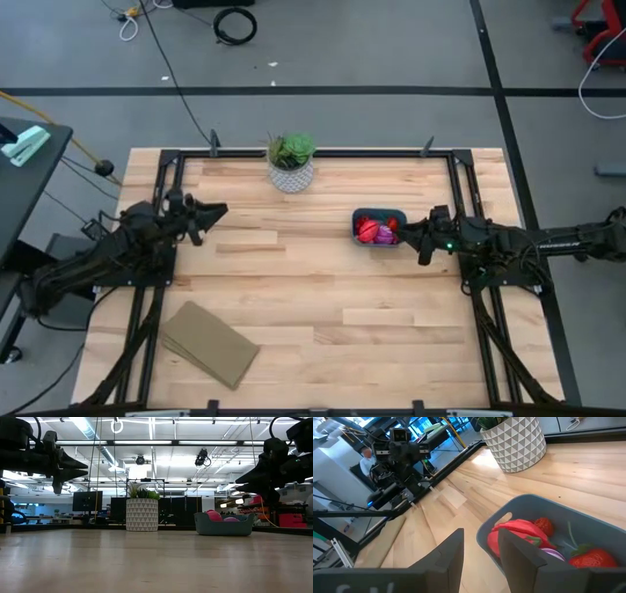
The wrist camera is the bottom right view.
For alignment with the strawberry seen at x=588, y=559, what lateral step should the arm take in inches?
Right: 4.0 inches.
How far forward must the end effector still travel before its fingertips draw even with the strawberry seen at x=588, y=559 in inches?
1.0 inches.
